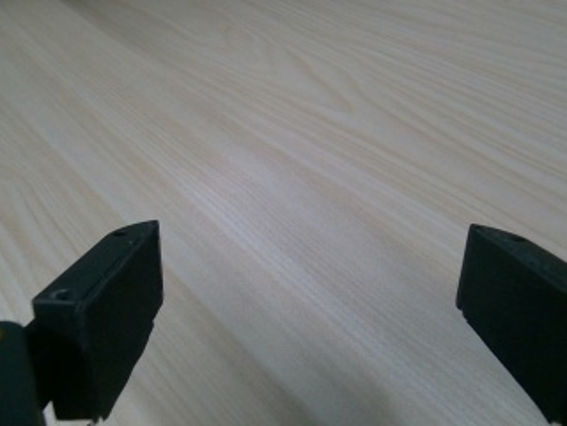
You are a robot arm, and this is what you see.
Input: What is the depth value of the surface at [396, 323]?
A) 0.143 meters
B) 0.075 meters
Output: A)
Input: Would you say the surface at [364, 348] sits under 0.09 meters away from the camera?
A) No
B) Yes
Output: A)
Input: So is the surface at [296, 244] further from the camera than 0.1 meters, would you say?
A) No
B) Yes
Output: B)
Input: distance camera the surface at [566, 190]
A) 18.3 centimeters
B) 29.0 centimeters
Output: A)
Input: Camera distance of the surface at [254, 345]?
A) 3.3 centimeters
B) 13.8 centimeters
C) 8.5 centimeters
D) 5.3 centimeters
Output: B)
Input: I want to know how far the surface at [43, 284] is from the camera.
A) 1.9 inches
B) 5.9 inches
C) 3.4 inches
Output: B)
